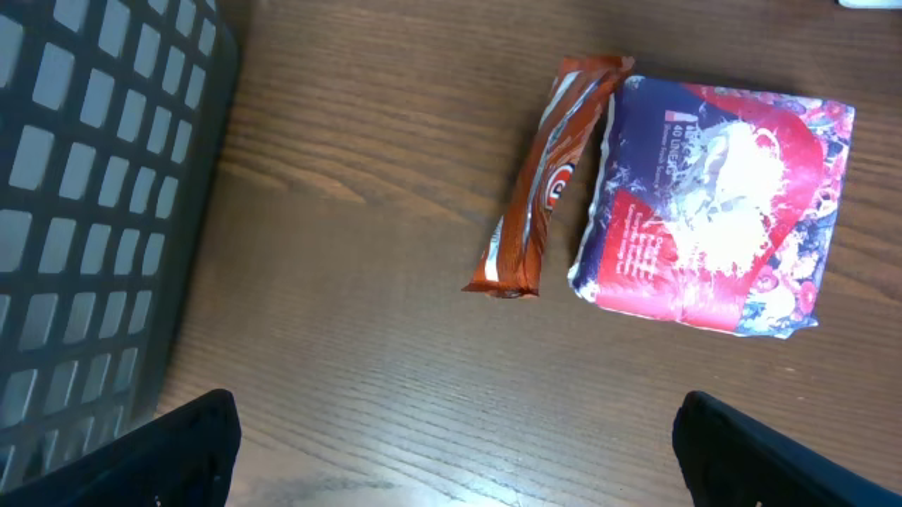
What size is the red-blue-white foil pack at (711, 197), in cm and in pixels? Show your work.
True size ≈ 13.3 cm
Edge pixels: (688, 324), (732, 88)
Apparent size = √((732 - 688)² + (324 - 88)²) = 240 px
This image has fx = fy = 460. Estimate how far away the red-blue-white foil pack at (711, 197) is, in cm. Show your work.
Distance = focal length × true size / apparent size = 460 × 13.3 / 240 = 25.5 cm
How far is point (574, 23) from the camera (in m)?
0.322
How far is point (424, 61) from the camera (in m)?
0.333
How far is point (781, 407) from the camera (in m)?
0.283
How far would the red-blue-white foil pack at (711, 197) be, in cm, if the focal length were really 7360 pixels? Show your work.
Distance = focal length × true size / apparent size = 7360 × 13.3 / 240 = 407.9 cm
